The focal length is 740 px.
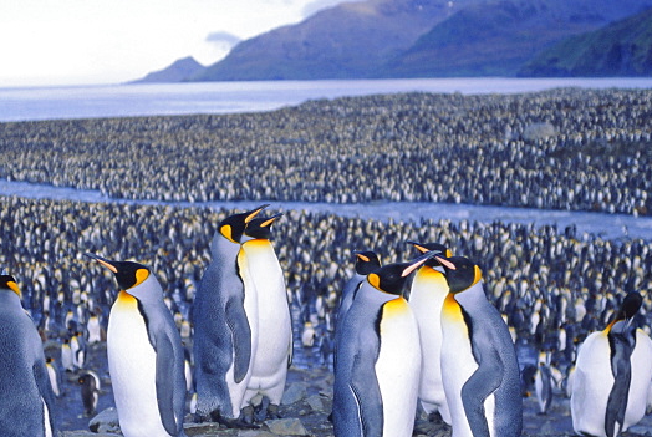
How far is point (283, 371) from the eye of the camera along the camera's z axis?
584 centimetres

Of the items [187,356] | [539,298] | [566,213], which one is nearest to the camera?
[187,356]

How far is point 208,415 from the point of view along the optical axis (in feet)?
18.2

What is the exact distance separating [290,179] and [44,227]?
34.5 ft

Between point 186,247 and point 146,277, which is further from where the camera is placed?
point 186,247

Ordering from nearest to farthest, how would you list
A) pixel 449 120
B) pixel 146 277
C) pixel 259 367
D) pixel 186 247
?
1. pixel 146 277
2. pixel 259 367
3. pixel 186 247
4. pixel 449 120

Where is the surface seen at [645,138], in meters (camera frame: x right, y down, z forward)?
(11.41, -2.82, 27.12)

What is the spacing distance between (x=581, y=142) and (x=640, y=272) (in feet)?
52.5

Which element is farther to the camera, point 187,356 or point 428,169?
point 428,169

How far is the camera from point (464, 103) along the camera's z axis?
194 ft

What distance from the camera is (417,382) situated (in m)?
3.95

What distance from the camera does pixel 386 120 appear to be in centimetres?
4854

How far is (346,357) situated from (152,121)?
55.2 metres

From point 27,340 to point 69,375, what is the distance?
5544 millimetres

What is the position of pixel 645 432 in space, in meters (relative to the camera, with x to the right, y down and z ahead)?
(2.85, 1.92, 6.64)

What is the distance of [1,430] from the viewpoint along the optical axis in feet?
12.7

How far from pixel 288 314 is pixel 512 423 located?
201 cm

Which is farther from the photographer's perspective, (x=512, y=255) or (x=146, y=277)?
(x=512, y=255)

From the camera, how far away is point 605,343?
19.3 ft

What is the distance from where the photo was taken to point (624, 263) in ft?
45.0

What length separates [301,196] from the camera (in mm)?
25251

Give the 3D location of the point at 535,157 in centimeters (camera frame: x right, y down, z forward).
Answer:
(770, -221, 2765)

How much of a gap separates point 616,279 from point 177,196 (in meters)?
16.9
